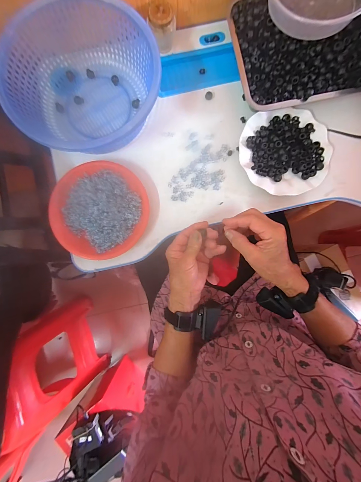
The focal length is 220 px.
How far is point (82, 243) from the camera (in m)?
0.424
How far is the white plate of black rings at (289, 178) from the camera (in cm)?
45.8
